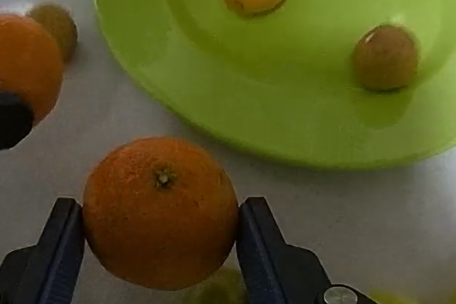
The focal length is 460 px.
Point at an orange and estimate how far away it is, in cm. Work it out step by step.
Pixel: (159, 203)
Edge pixels: (83, 213), (237, 213)
Size in pixels = 237 − 83 = 154 px
Physical size ≈ 3.8 cm
Depth = focal length × physical size / size in pixels = 460 × 3.8 / 154 = 11.4 cm
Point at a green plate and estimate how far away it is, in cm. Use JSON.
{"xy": [267, 85], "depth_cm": 18.4}
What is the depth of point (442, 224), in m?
0.150
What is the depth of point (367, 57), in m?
0.171
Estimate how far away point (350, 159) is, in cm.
15.2
